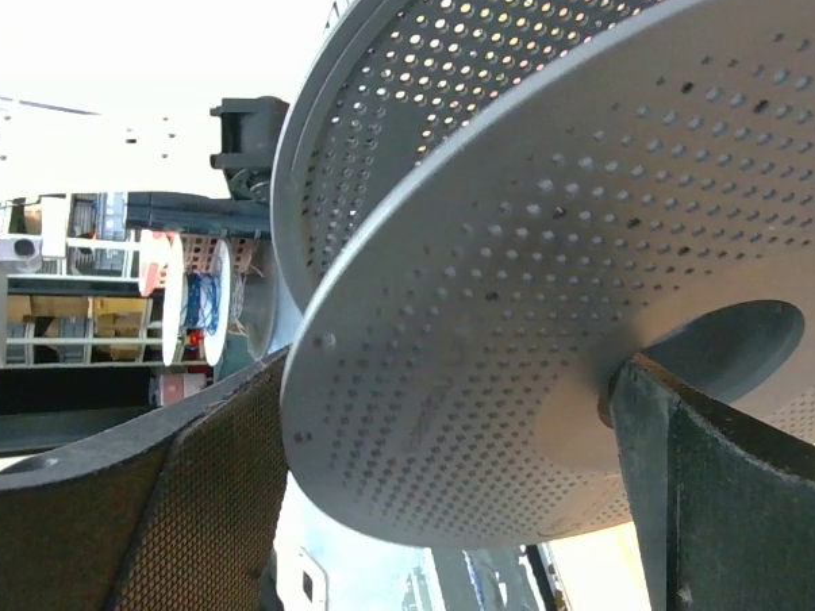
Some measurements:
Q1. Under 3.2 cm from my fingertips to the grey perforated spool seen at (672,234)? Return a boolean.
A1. false

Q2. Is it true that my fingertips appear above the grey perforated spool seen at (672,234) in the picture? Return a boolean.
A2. false

